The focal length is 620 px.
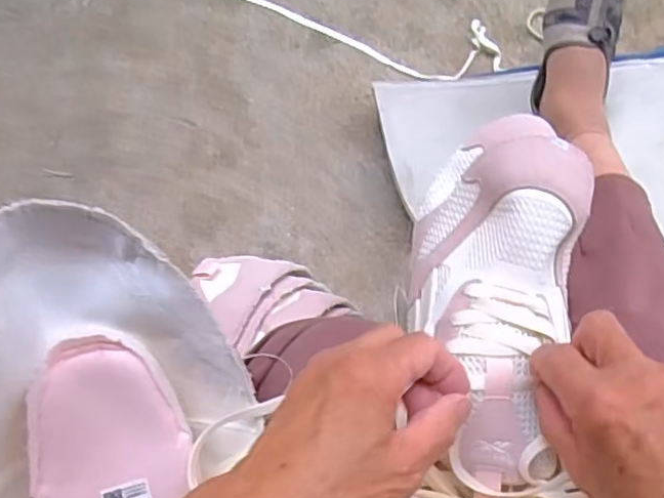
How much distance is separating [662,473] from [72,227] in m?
0.288

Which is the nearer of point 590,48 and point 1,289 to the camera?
point 1,289

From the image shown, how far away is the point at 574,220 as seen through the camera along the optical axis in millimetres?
347

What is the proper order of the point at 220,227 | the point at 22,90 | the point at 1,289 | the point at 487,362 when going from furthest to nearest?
the point at 22,90 → the point at 220,227 → the point at 487,362 → the point at 1,289

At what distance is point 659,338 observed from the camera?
1.226ft

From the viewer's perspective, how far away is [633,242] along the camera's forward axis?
0.474 m

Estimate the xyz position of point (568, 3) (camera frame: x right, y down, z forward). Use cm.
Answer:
(25.7, -26.6, 66.3)

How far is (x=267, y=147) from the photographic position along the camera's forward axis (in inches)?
32.22

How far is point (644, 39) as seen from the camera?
2.629 feet

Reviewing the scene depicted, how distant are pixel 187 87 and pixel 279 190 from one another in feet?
0.653

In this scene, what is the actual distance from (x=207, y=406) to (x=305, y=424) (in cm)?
15.1

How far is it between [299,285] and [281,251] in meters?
0.179

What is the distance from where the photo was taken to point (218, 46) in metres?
0.875

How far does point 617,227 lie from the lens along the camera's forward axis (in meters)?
0.484

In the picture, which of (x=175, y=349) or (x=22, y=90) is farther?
(x=22, y=90)

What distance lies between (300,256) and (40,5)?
54.5cm

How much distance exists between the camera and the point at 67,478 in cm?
34.2

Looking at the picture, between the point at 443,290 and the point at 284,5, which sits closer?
the point at 443,290

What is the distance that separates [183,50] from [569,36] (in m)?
0.510

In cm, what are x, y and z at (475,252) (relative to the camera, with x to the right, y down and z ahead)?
(8.6, 0.2, 36.4)

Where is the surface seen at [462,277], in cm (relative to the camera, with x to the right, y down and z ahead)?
(7.8, 1.7, 36.3)

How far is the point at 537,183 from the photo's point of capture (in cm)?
33.9

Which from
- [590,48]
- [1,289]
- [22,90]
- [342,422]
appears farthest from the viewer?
[22,90]
